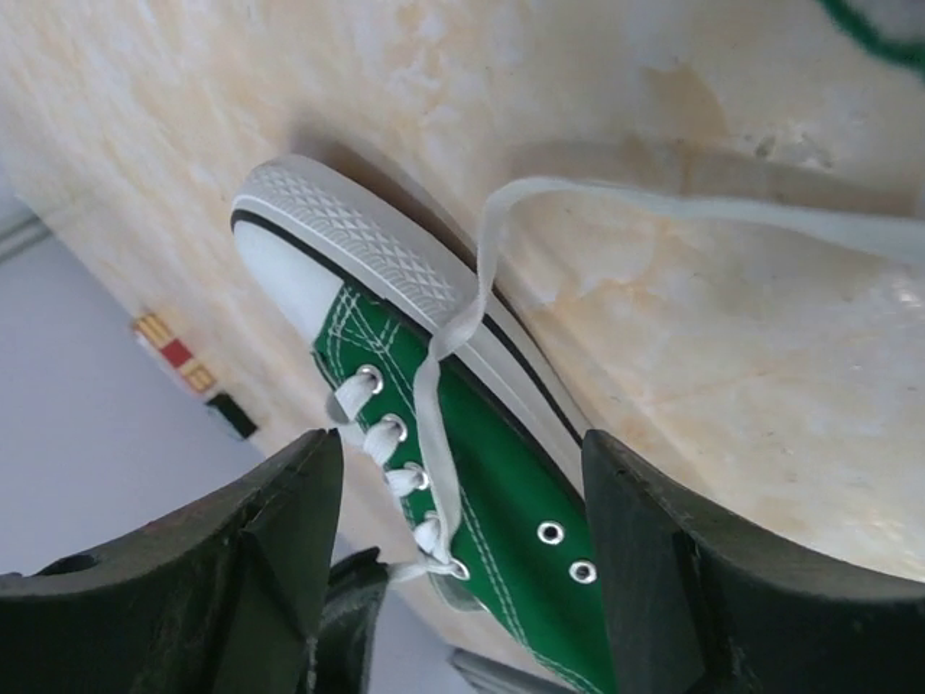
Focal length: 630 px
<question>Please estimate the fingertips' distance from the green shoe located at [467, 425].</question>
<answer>About 0.049 m</answer>
